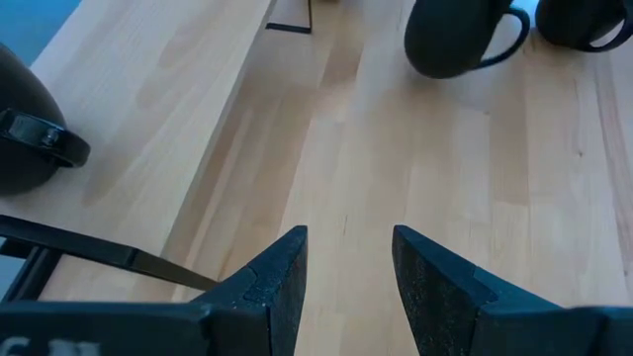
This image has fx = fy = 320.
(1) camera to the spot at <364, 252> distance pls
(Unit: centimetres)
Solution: 35.6 cm from the camera.
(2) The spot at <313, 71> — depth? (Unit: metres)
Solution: I'd say 0.467 m.
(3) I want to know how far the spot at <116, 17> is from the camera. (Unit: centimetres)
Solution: Estimated at 31.5 cm.
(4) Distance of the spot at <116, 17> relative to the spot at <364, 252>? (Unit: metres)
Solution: I get 0.352 m.
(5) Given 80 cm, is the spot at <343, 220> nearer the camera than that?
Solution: yes
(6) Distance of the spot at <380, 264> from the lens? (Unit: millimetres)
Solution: Its depth is about 350 mm.
